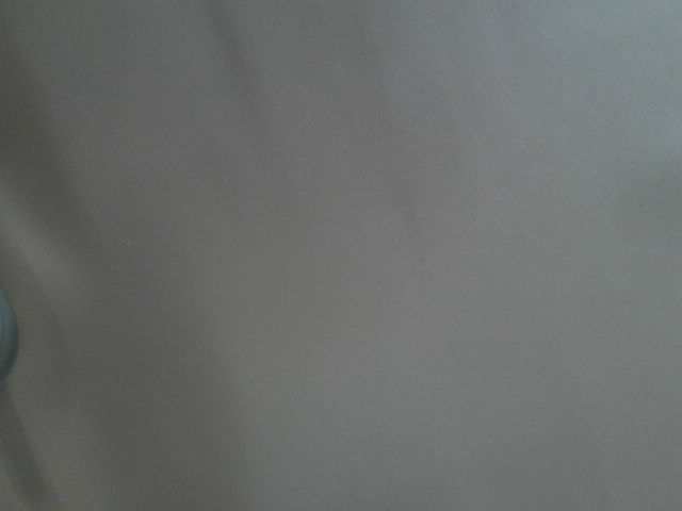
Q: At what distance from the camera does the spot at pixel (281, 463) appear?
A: Depth: 30.1 centimetres.
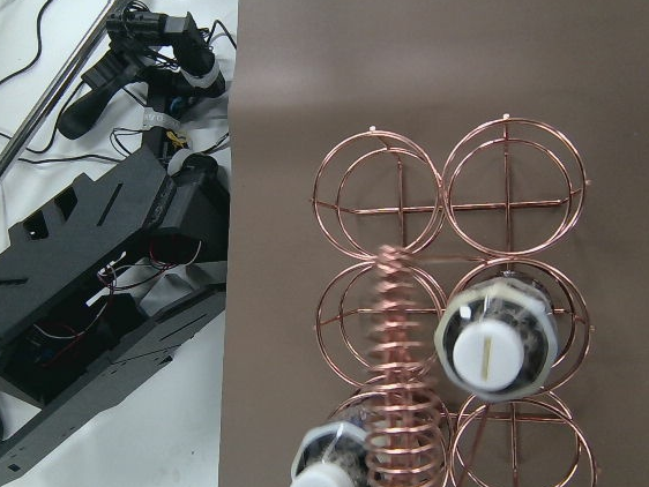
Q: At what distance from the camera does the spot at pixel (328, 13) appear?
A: Depth: 48.9 centimetres.
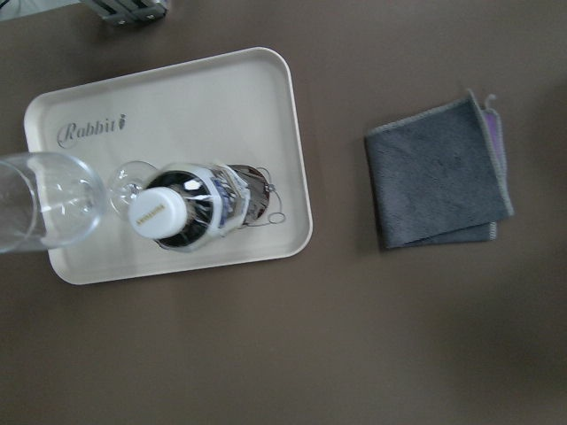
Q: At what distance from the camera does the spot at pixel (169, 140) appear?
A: Depth: 44.6 centimetres.
